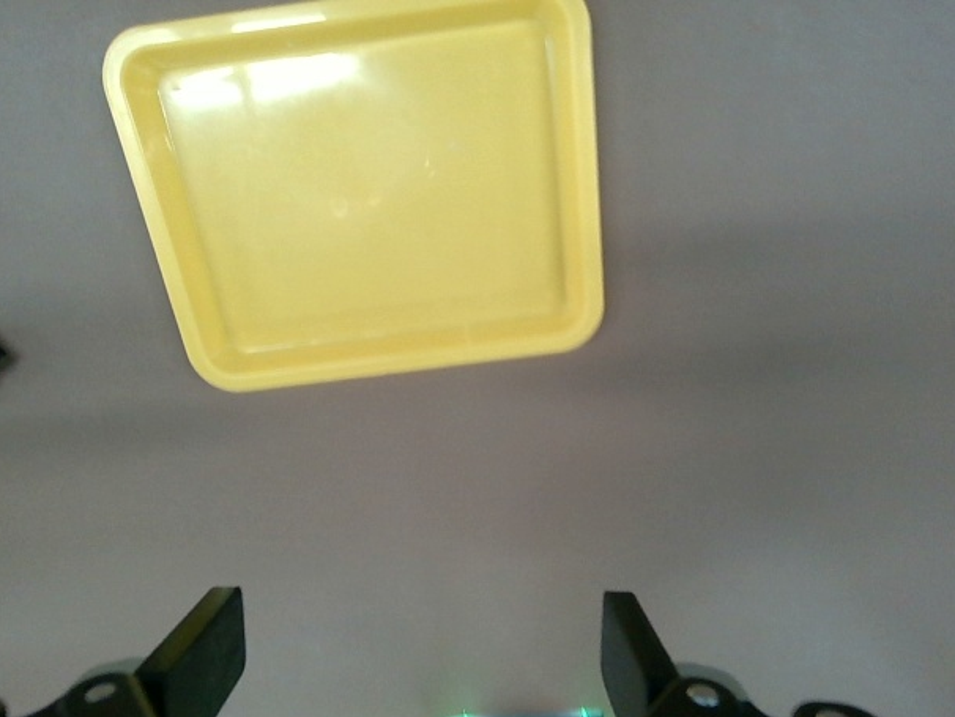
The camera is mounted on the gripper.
how much sideways and how much vertical for the gripper to target the yellow tray at (371, 188)
(in cm) No need to be exact. Reply in plain English. Answer: Needs 6 cm to the left and 17 cm up to point at the yellow tray at (371, 188).
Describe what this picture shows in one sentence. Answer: An empty yellow tray with rounded corners lies on a plain grey surface, with two black gripper fingers visible at the bottom edge.
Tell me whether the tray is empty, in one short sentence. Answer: Yes, the tray is empty.
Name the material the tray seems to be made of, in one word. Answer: Plastic
Robot self-check: advance 75 cm in gripper direction; still short of the yellow tray at (371, 188)? Answer: no
